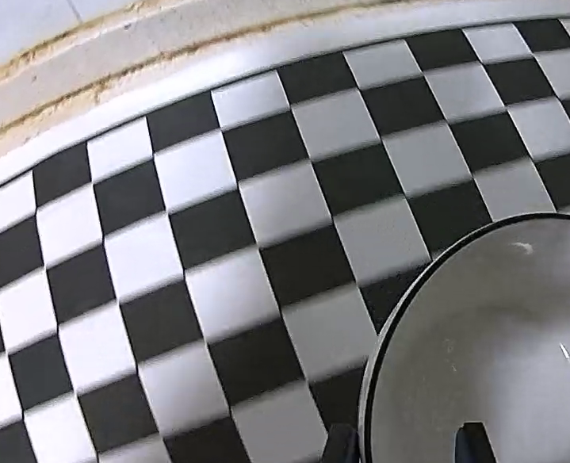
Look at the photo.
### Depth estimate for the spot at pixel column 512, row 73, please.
Somewhere near 31.0 cm.

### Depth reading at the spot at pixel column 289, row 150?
The depth is 29.8 cm.

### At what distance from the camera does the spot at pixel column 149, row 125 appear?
Around 31.0 cm.

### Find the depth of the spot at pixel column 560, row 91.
Close to 30.5 cm.

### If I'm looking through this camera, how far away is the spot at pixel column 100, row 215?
I'd say 29.3 cm.

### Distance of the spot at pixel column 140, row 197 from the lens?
I'd say 29.4 cm.

